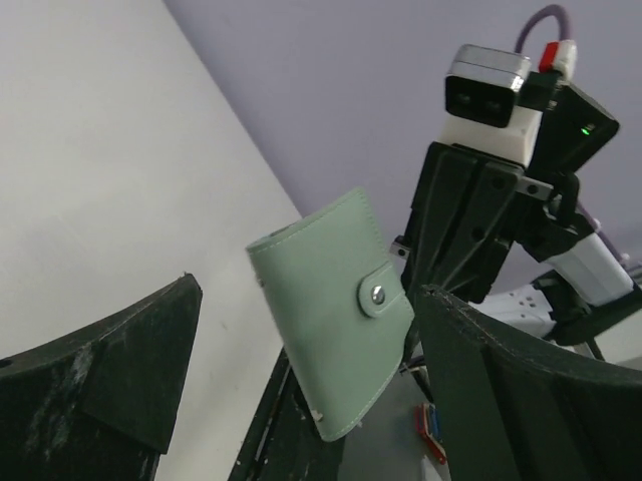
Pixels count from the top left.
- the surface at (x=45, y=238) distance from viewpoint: 30 cm
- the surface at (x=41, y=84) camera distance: 36 cm
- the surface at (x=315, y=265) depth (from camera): 19 cm
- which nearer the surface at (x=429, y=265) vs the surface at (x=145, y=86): The surface at (x=429, y=265)
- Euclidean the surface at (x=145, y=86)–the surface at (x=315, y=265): 45 cm
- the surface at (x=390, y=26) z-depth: 66 cm
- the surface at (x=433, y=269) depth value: 25 cm
